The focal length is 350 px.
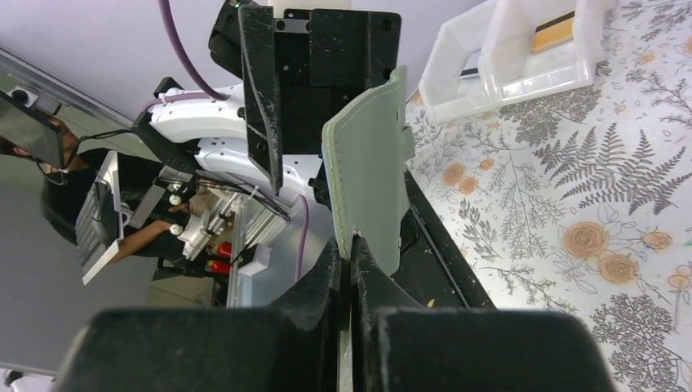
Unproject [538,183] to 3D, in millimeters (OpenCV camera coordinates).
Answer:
(225, -20, 419)

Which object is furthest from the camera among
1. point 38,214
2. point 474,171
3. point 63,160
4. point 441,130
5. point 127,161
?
point 38,214

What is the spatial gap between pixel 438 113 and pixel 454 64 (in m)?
0.109

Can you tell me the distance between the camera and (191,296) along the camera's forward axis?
10.118 feet

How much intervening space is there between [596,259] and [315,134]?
29.1 cm

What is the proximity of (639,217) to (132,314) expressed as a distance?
40.9 cm

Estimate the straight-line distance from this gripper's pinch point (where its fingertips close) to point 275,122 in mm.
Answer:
94

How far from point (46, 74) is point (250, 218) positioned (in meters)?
0.613

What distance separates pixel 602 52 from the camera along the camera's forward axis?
0.429 metres

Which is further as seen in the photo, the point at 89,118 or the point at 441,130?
the point at 89,118

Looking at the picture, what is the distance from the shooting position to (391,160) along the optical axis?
0.167 metres

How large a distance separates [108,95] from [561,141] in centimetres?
79.8

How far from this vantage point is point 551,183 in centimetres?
40.6

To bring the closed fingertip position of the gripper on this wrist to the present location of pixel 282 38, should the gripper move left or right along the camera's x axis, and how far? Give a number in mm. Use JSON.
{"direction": "left", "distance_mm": 46}

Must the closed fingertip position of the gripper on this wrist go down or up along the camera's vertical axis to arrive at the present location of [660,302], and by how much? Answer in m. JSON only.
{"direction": "down", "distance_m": 0.065}

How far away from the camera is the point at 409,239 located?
0.534 meters

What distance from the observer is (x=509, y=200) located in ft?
1.435

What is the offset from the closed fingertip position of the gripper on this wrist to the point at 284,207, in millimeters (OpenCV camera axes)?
(-167, 0, 765)

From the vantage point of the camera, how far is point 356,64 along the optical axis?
24.9cm

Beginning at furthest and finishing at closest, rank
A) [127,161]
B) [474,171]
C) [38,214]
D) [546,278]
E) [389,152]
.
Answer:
[38,214] → [127,161] → [474,171] → [546,278] → [389,152]

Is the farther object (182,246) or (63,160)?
(182,246)

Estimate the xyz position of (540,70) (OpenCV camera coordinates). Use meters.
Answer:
(0.269, -0.182, 0.493)

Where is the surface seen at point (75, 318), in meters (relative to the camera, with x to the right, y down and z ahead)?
(-1.432, 0.621, 1.823)

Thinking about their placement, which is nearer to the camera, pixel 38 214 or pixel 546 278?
pixel 546 278

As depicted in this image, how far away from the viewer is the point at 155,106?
47.6 cm

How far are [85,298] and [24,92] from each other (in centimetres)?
170.0

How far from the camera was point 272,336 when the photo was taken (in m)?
0.033
